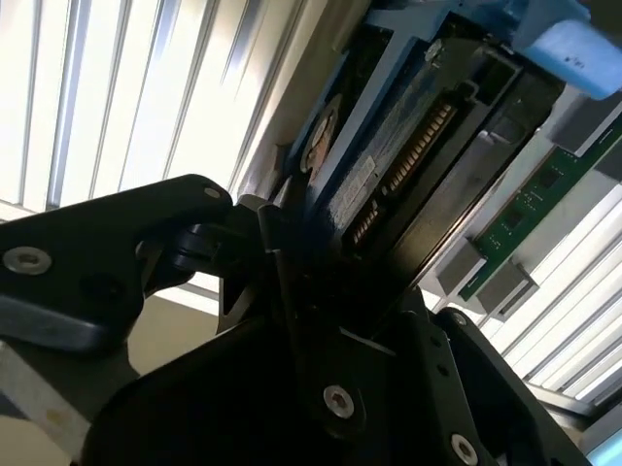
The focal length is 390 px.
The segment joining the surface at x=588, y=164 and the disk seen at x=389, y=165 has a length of 16.5 centimetres.
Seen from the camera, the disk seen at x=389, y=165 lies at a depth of 9.7 centimetres.
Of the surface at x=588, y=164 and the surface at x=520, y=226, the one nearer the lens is the surface at x=588, y=164.
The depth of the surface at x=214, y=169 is 24.6 centimetres.
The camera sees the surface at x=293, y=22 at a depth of 20.1 centimetres.
